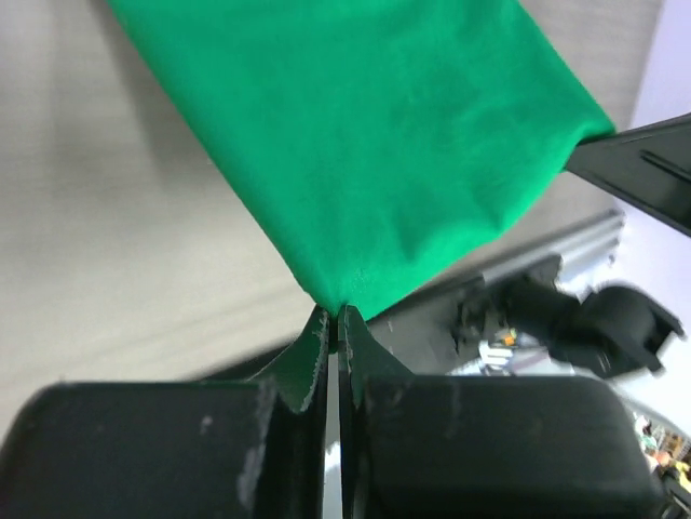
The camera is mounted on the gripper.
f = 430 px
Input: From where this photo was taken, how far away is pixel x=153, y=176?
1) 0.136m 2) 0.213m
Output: 2) 0.213m
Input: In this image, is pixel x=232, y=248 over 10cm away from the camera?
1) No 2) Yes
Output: 2) Yes
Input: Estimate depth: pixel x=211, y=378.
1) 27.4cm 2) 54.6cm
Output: 1) 27.4cm
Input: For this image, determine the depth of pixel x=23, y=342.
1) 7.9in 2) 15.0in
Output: 1) 7.9in
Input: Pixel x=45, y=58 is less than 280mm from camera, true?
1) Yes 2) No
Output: 1) Yes
